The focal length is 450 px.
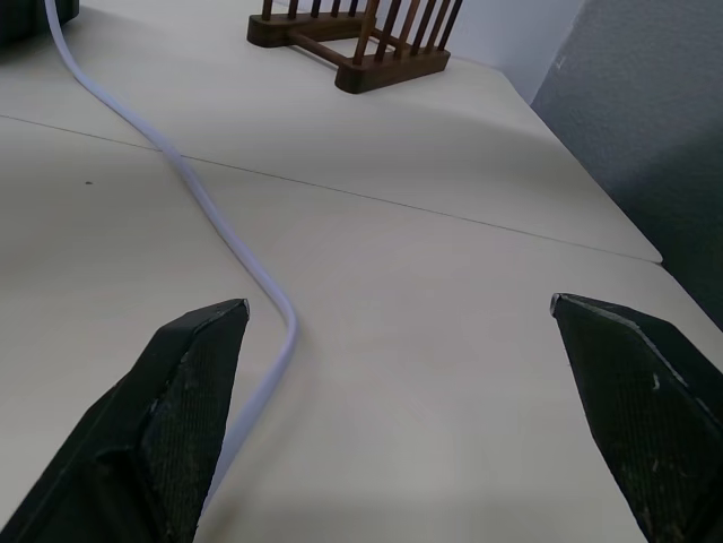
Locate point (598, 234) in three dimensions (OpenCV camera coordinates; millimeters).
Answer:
(175, -26, 319)

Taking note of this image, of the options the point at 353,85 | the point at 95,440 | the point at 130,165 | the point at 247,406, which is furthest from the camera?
the point at 353,85

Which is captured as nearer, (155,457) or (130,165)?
(155,457)

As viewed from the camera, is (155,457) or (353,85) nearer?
(155,457)

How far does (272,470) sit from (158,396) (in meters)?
0.076

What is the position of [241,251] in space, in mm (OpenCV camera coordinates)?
(-50, -8, 194)

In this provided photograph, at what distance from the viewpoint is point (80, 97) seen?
0.860ft

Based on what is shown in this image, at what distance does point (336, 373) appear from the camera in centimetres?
15.9

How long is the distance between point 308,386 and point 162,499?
91 mm

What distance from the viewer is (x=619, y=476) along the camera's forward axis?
76mm

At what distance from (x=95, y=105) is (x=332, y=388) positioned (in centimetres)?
22.7

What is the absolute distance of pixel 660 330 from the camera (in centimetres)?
7.3

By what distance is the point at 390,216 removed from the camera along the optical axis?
0.253 m

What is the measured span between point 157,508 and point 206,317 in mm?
34

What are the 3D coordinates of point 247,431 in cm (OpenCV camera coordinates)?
(-3.2, 4.8, 13.3)

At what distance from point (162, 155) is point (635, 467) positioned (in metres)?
0.243

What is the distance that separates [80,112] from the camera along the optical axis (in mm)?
249

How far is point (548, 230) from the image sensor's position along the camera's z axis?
29.8 centimetres

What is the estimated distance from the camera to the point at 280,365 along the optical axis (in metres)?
0.152

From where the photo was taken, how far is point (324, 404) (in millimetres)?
148

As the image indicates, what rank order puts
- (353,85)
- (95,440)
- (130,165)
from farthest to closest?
(353,85) → (130,165) → (95,440)

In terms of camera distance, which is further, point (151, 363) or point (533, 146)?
point (533, 146)

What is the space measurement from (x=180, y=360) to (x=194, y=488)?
0.022 metres
